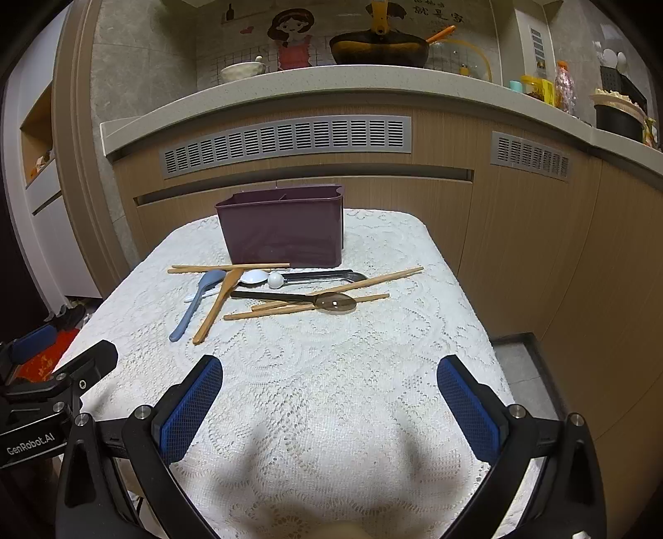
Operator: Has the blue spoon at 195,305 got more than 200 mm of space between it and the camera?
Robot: Yes.
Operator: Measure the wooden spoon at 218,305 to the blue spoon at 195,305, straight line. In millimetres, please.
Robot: About 39 mm apart.
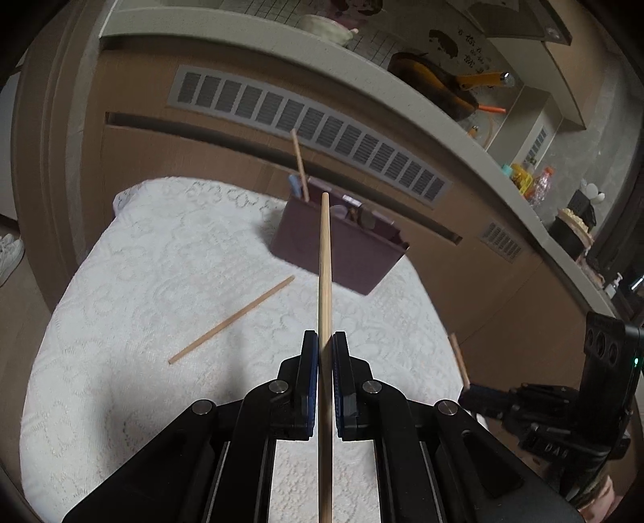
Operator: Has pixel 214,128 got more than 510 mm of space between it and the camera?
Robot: No.
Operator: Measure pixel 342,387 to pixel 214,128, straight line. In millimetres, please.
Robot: About 435 mm apart.
